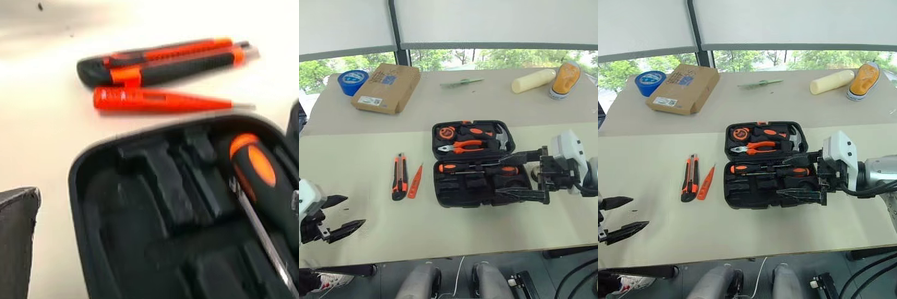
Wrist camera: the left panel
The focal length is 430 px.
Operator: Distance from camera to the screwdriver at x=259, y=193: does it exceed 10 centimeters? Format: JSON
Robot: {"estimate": true}
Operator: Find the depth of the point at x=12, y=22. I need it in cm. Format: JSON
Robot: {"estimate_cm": 40.3}
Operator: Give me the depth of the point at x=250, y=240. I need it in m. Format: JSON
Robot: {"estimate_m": 0.230}
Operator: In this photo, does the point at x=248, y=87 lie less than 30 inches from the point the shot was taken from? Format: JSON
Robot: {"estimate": true}
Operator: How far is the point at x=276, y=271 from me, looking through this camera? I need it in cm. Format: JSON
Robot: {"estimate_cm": 21.5}
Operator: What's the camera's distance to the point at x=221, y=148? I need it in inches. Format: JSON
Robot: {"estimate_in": 10.8}
